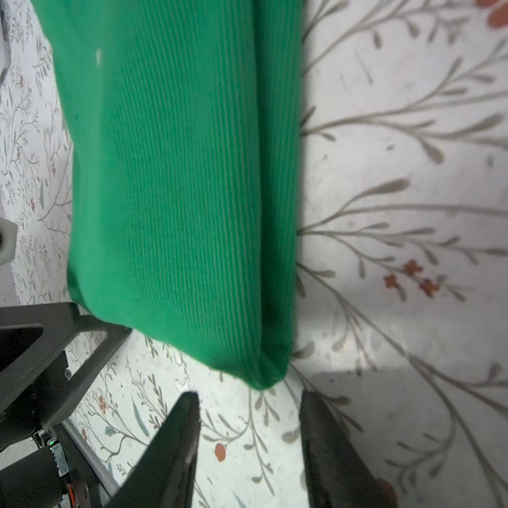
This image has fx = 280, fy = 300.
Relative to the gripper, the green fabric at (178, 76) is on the left.
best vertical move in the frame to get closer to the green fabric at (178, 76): up
